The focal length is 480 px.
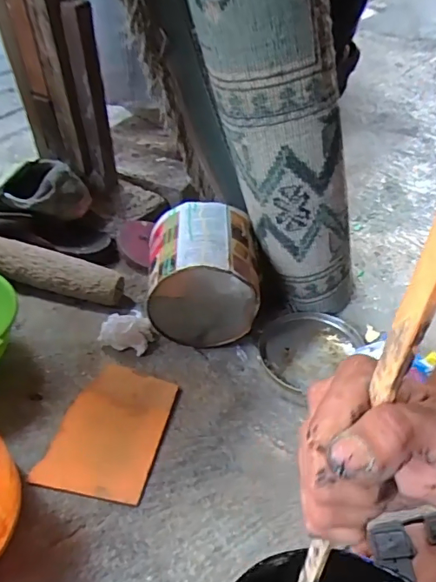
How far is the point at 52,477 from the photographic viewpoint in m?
0.493

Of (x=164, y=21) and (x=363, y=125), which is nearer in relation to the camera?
(x=164, y=21)

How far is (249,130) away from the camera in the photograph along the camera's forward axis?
1.871 ft

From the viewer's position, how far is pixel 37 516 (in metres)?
0.460

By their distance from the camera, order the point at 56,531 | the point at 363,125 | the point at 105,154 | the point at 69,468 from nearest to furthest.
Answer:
1. the point at 56,531
2. the point at 69,468
3. the point at 105,154
4. the point at 363,125

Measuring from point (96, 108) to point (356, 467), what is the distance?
2.358 feet

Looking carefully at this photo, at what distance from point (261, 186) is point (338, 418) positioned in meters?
0.454

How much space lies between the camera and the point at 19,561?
1.406 ft

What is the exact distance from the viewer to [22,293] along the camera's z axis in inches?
29.08

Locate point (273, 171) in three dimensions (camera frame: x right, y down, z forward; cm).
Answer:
(6.8, -14.4, 59.8)

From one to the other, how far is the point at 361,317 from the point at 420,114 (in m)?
0.752

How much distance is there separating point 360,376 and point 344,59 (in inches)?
48.67

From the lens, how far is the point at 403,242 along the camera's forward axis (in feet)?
2.855

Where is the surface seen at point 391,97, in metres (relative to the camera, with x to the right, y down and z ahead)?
(0.464, -0.516, 1.315)

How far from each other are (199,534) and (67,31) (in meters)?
0.647

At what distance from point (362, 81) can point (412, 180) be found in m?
0.479

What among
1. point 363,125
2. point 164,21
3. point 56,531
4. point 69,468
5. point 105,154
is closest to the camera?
point 56,531

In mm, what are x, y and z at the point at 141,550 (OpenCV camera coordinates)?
(-73, 244, 444)

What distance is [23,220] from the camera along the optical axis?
0.752 m

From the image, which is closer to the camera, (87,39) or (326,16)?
(326,16)

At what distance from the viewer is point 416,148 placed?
110.5 cm

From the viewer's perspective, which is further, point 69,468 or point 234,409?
point 234,409

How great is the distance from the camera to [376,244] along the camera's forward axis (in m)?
0.869
